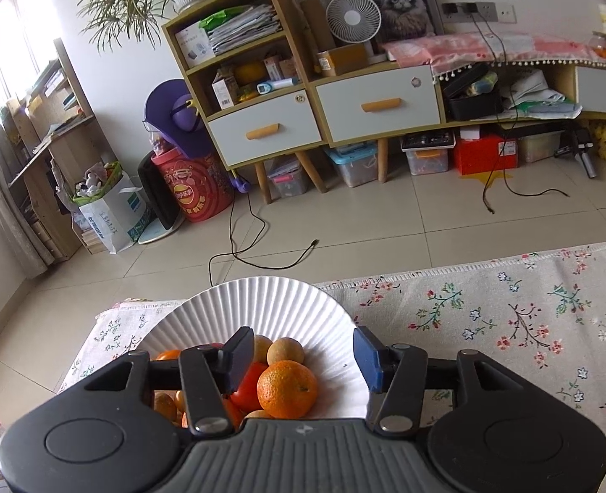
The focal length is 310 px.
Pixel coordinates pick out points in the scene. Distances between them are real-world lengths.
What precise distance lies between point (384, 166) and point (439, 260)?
1.384ft

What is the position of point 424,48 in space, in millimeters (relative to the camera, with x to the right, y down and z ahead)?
(343, -567, 711)

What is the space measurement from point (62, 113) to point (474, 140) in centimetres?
202.0

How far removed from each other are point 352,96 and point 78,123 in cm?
130.7

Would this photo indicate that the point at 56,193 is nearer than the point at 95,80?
No

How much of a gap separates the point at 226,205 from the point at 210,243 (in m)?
0.231

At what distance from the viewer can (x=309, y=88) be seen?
2.705ft

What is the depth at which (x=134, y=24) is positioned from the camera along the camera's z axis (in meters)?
0.817

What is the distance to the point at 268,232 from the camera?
1.004 metres

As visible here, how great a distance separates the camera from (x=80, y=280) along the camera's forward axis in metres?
1.289

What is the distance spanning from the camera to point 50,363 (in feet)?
2.801

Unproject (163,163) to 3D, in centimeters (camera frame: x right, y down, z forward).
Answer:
(-53.6, -32.3, 109.4)

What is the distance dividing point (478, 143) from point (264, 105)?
0.668 metres

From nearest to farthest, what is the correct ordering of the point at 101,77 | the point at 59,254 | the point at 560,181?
the point at 560,181
the point at 101,77
the point at 59,254

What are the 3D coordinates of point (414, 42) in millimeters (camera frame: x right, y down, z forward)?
(333, -618, 753)

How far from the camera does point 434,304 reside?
218 millimetres

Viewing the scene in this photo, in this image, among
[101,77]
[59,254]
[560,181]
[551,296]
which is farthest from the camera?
[59,254]

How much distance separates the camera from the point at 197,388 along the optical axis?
6.8cm

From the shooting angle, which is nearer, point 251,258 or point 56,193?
point 251,258

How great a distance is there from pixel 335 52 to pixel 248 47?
252 mm

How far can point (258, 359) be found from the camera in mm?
196

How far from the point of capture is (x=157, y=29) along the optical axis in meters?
0.874
